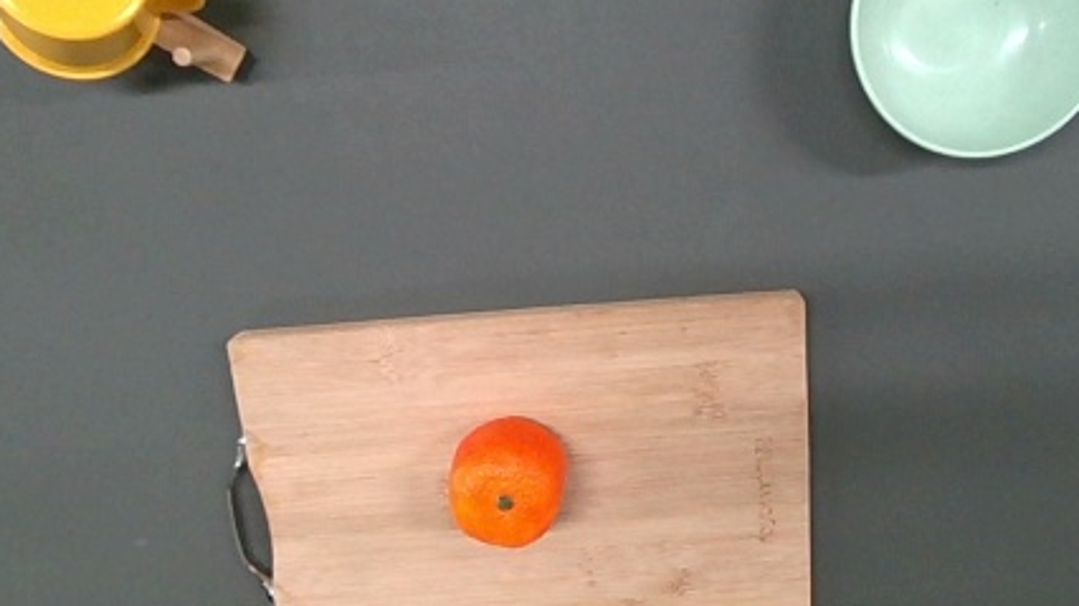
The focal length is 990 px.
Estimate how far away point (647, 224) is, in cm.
56.0
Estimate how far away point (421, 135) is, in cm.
54.6
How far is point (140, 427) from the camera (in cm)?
58.7
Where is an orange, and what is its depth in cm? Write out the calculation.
Position in the image: (510, 477)
Endpoints: (494, 543), (520, 416)
Apparent size = sqrt((520 - 494)^2 + (543 - 416)^2) = 130 px
True size: about 7.1 cm
Depth = focal length * true size / apparent size = 990 * 7.1 / 130 = 54.1 cm
